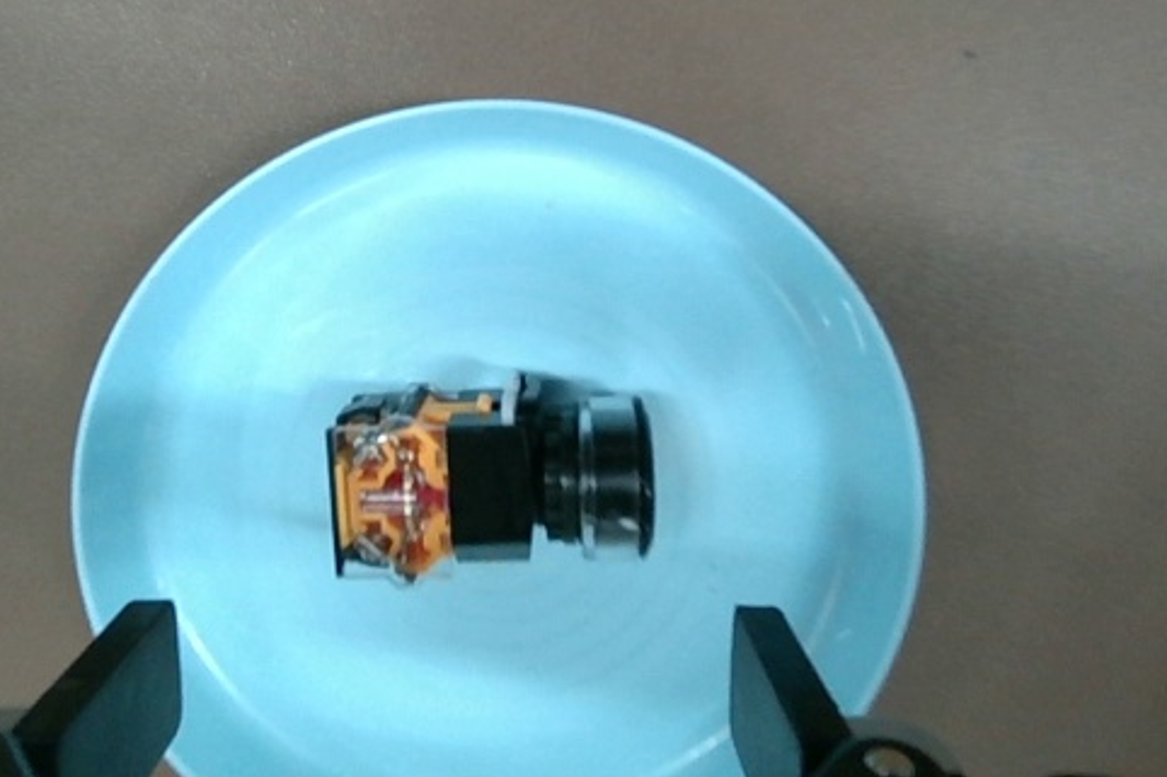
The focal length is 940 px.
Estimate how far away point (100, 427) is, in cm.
20.3
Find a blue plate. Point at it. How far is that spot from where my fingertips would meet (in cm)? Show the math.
Where the fingertips would meet: at (454, 658), depth ≈ 16.4 cm
Blue plate: at (502, 717), depth ≈ 22.9 cm
Ahead = object depth − fingertip depth = 22.9 − 16.4 = 6.5 cm
Right of the fingertips ≈ 0.8 cm
Down from the fingertips ≈ 3.9 cm
Straight-line distance = √(ahead² + right² + down²) = √(6.5² + 0.8² + 3.9²) = 7.6 cm
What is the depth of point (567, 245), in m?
0.211
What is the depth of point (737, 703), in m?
0.148
